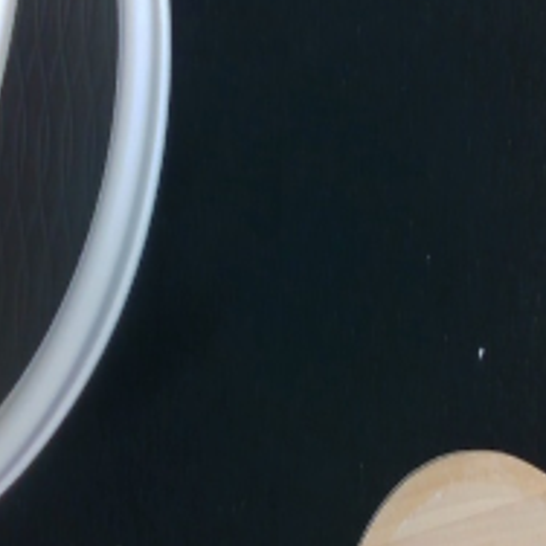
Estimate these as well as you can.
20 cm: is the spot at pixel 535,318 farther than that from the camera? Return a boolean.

True

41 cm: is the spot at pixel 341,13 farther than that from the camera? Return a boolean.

False

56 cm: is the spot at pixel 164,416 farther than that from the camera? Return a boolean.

False

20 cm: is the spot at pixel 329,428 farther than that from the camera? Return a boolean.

True

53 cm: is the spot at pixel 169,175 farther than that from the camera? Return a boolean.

False

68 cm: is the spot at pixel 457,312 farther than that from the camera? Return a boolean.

False

